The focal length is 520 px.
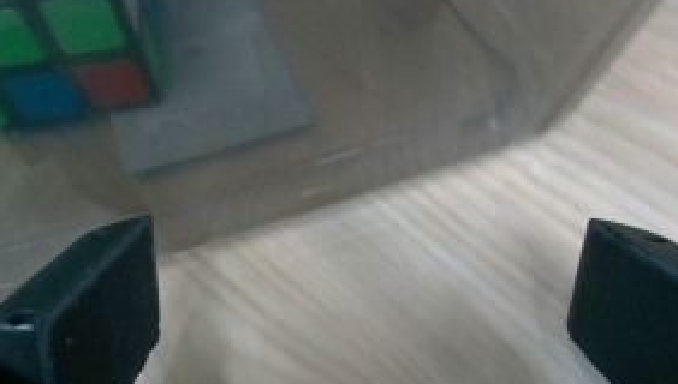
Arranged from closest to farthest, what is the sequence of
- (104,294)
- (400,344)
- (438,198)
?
(104,294) → (400,344) → (438,198)

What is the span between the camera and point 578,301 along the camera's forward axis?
9.1 cm

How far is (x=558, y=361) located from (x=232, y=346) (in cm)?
7.0

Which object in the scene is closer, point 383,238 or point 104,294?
point 104,294

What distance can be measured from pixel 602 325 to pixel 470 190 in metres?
0.055

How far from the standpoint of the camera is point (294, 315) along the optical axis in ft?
0.374

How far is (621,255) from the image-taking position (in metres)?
0.081

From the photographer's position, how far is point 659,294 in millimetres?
74

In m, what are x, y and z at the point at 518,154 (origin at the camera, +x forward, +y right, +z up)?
(0.142, 0.047, 0.010)

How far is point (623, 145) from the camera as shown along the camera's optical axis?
145mm

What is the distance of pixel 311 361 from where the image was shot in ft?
0.356

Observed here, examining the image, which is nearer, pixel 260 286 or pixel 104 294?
pixel 104 294

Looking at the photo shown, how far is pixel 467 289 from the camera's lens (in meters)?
0.119

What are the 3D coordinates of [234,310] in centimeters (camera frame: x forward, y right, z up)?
(11.4, -2.3, -2.7)

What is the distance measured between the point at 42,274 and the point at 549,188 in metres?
0.117

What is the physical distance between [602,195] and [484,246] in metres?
0.035

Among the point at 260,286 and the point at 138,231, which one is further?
the point at 260,286

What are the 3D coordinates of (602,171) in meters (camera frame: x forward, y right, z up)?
(0.140, 0.068, 0.005)

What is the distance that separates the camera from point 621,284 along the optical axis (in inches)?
3.19

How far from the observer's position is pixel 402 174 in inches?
5.39

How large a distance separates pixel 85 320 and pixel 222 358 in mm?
48

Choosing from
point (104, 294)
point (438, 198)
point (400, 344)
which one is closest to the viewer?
point (104, 294)

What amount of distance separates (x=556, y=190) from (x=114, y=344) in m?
0.110
